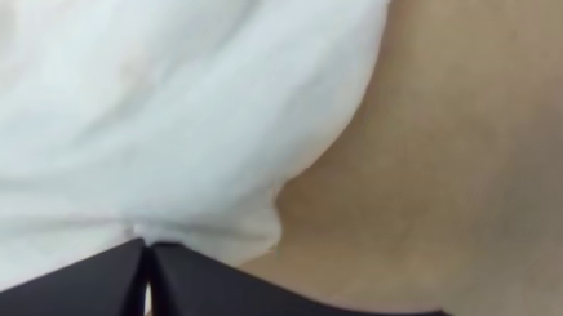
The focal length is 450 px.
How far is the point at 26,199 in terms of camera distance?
11.1 cm

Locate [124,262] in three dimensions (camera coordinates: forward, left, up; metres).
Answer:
(0.080, 0.029, -0.020)

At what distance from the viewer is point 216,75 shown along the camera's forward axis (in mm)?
110

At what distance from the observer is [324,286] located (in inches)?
5.54

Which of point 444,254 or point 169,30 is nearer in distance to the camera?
point 169,30

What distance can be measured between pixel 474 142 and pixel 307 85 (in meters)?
0.061

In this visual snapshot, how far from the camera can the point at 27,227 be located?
11.4 centimetres

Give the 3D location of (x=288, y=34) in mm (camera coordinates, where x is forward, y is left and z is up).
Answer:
(108, -3, 31)

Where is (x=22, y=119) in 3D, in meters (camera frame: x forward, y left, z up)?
(0.107, 0.070, 0.010)

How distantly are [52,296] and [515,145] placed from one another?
138mm

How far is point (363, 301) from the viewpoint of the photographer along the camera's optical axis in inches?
5.65

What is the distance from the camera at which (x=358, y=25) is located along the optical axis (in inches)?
4.28

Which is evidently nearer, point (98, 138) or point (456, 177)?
point (98, 138)

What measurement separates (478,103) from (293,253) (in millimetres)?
74

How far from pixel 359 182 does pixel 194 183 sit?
50 millimetres

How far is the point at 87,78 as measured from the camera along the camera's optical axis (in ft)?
0.345

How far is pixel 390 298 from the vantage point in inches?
5.66

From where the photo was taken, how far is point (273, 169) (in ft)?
0.381

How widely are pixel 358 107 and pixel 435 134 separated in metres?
0.027

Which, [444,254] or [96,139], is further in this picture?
[444,254]
